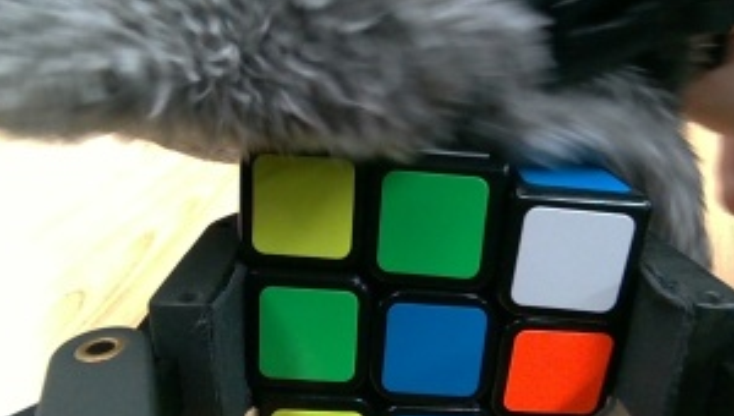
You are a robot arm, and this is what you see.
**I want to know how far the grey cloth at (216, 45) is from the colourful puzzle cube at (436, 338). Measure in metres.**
0.055m.

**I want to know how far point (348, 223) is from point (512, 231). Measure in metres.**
0.024m.

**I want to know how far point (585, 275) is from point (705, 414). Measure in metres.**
0.024m.

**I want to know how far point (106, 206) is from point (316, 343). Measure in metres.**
0.270m.

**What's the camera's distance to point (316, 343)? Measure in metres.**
0.083m.

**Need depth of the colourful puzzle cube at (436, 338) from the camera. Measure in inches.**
3.2in.

